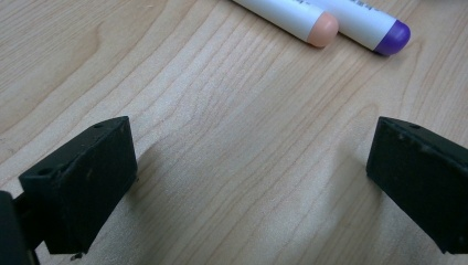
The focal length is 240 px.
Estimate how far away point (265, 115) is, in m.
0.10
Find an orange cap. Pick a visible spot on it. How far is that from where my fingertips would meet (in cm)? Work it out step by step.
Where the fingertips would meet: at (255, 137), depth: about 11.2 cm
Orange cap: at (322, 29), depth: about 10.7 cm
Forward = object depth - fingertip depth = 10.7 - 11.2 = -0.5 cm
Right of the fingertips: about 3.0 cm
Down from the fingertips: about -4.8 cm
Straight-line distance = sqrt(forward^2 + right^2 + down^2) = sqrt((-0.5)^2 + 3.0^2 + (-4.8)^2) = 5.7 cm
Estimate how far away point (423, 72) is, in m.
0.11
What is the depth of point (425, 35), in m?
0.12
